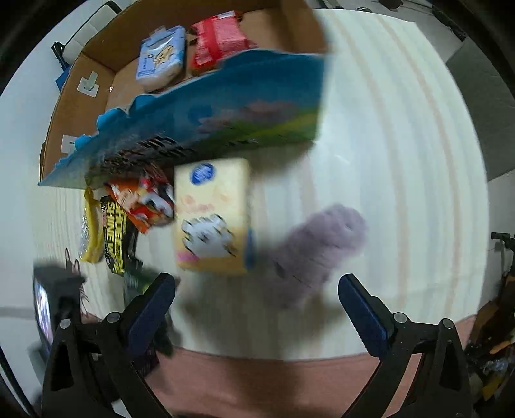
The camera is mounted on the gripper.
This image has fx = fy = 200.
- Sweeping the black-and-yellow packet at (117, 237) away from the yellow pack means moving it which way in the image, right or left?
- Left
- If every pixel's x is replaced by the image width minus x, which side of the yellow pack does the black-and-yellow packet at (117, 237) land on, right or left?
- Right
